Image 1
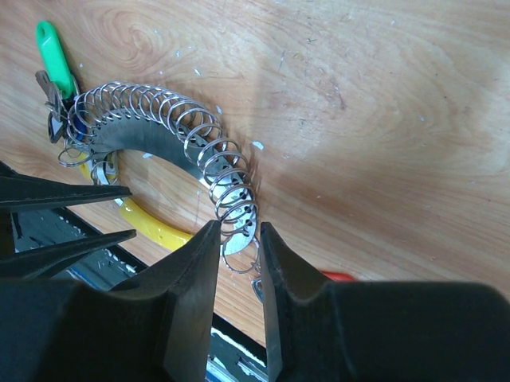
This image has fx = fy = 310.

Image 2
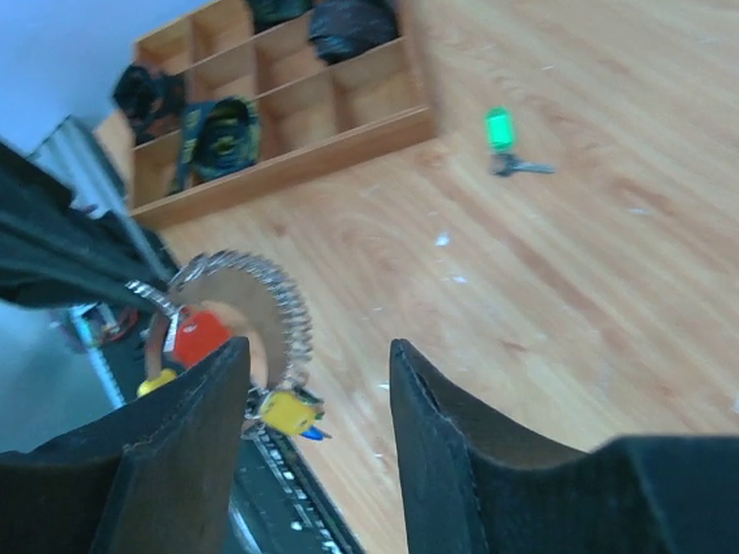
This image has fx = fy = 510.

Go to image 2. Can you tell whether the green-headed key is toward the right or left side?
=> right
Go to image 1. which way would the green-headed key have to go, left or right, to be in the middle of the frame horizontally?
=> right
